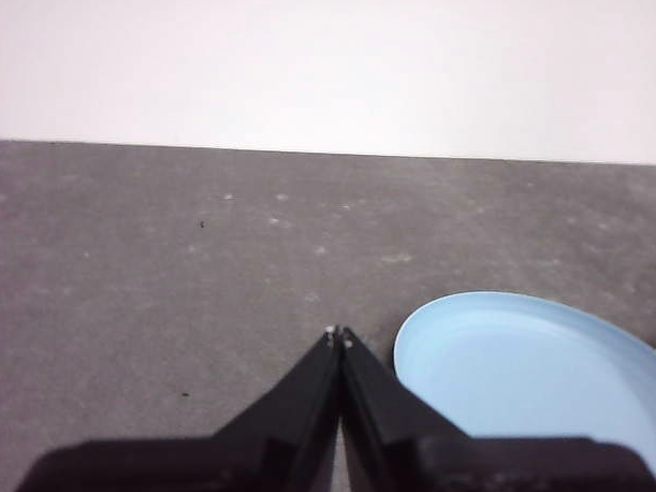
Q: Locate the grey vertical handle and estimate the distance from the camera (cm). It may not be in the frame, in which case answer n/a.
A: n/a
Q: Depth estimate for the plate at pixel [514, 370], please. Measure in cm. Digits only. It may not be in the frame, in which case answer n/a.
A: 34.5
